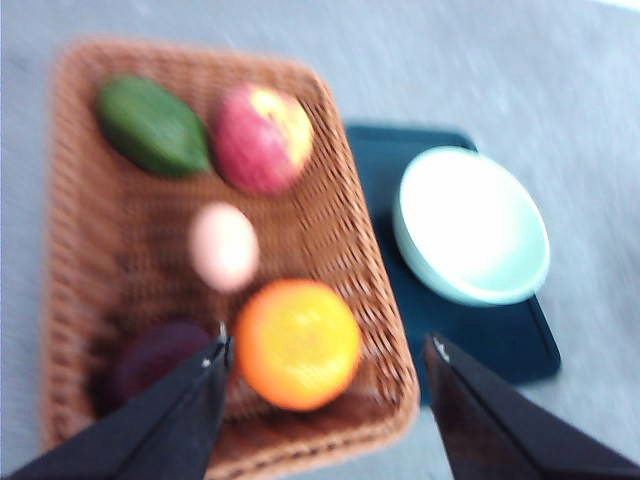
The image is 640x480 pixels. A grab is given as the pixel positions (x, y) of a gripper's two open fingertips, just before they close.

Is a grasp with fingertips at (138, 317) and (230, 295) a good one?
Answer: No

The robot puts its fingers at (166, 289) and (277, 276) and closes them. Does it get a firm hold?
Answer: No

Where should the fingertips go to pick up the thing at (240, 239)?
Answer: [[170, 256], [264, 257]]

